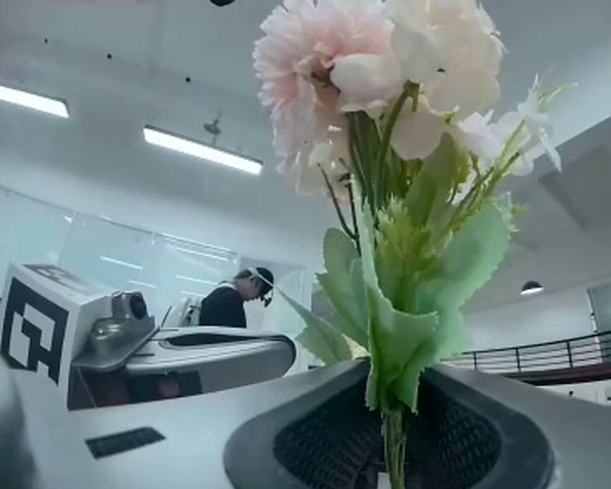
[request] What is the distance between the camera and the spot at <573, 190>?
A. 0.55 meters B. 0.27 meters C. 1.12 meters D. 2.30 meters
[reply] D
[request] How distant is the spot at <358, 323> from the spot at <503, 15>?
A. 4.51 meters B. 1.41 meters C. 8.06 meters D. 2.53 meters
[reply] D
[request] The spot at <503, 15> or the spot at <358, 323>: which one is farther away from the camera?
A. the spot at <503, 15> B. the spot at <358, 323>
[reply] A
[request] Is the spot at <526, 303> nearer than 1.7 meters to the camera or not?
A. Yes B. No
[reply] B
